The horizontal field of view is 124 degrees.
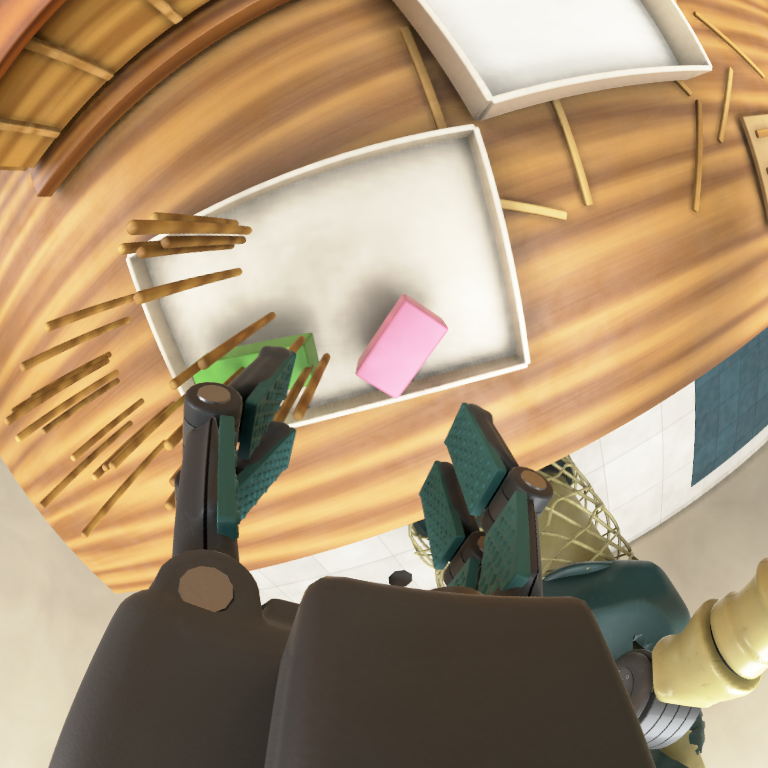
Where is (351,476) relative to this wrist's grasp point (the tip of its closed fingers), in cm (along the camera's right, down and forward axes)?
(-2.3, 6.5, 20.2)

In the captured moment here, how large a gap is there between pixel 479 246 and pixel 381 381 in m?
0.12

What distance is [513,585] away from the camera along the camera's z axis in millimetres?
64

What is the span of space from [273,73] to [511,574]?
340mm

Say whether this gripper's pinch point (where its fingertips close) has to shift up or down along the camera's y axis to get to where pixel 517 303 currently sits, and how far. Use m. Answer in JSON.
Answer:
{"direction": "up", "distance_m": 0.083}

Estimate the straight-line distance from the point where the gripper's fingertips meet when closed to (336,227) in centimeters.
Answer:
17.6

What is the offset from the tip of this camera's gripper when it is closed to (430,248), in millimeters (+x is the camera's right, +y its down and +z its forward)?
(42, -124, 112)

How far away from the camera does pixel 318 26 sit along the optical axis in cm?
18.1

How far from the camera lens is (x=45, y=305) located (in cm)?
26.4

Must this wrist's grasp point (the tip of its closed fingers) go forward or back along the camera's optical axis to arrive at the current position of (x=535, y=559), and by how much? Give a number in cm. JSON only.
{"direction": "back", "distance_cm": 6.6}

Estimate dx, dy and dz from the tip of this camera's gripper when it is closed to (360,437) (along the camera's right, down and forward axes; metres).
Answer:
(-0.013, 0.023, 0.186)

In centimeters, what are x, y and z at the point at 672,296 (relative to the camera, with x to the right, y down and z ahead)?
(28.6, -8.7, 26.3)

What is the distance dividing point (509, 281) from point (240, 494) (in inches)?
8.73

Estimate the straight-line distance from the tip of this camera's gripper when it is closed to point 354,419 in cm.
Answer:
18.0

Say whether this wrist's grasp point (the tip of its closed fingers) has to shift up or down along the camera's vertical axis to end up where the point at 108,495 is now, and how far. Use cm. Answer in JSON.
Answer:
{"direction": "down", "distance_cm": 12.5}

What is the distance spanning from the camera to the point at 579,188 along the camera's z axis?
0.23 m

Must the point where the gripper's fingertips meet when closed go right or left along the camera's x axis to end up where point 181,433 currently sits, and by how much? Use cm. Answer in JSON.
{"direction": "left", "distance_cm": 8.6}

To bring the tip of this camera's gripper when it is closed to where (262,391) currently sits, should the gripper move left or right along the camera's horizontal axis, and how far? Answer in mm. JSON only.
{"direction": "left", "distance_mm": 26}

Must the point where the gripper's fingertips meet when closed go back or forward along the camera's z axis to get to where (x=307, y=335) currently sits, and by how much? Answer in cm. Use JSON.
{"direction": "forward", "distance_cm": 10.6}

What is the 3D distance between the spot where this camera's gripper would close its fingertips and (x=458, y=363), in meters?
0.17
